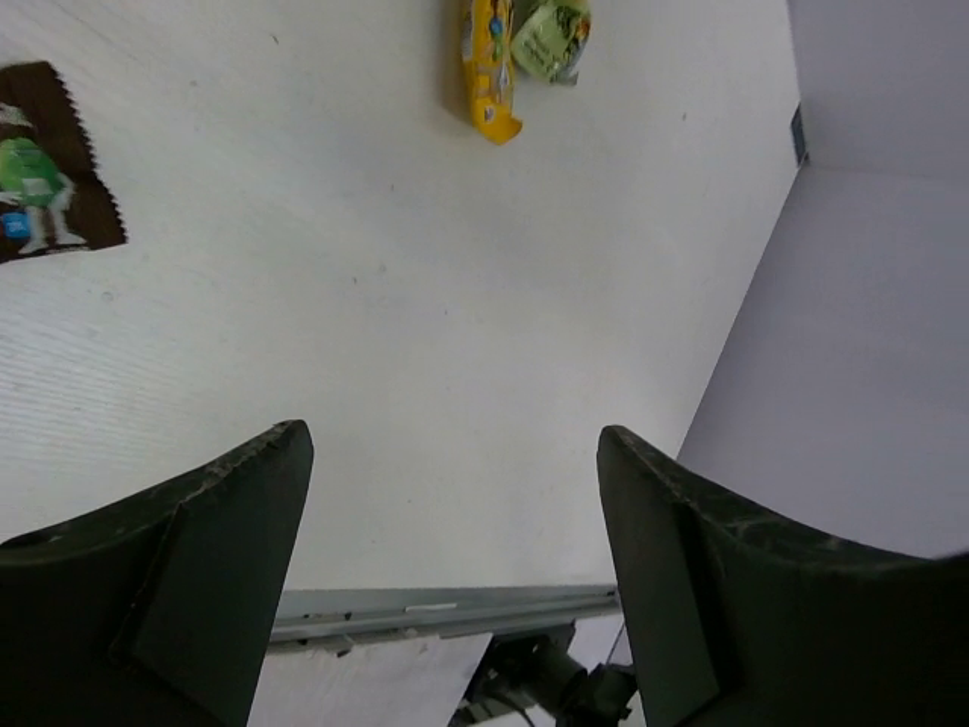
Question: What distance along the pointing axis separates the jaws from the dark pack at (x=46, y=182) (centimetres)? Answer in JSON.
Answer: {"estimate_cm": 9.0}

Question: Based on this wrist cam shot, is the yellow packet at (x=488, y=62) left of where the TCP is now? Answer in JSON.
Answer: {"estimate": false}

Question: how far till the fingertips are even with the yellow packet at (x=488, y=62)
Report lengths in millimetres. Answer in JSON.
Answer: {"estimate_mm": 240}

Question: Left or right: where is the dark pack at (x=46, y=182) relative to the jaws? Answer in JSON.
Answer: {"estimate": "left"}

